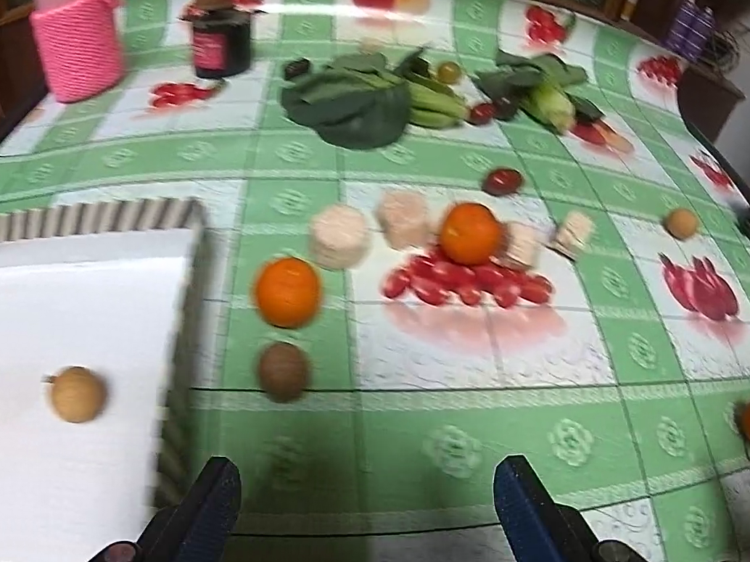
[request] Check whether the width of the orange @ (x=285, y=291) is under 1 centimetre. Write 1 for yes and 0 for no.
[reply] 0
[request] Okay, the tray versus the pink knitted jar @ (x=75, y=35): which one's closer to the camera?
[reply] tray
